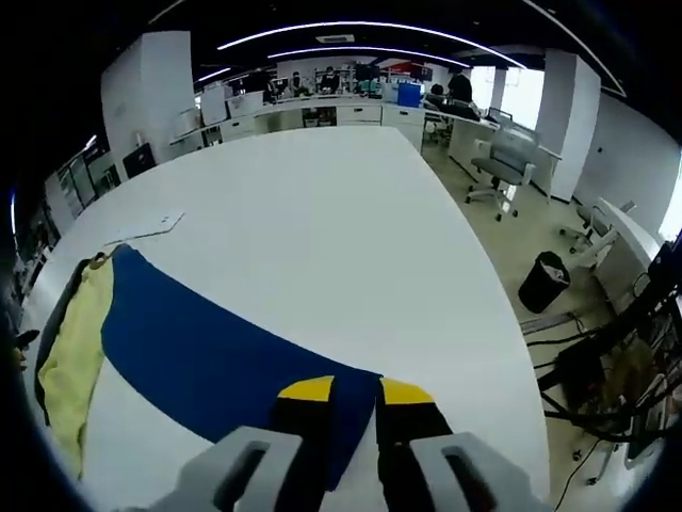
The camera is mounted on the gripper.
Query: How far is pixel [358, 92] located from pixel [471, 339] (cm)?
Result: 576.3 cm.
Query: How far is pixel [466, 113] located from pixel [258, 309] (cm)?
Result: 242.6 cm.
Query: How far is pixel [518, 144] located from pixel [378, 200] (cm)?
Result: 219.9 cm.
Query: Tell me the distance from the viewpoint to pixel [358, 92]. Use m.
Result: 4.016 m.
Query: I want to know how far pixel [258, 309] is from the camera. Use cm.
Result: 17.7 cm.
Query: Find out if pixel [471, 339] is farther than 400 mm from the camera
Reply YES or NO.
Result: NO.
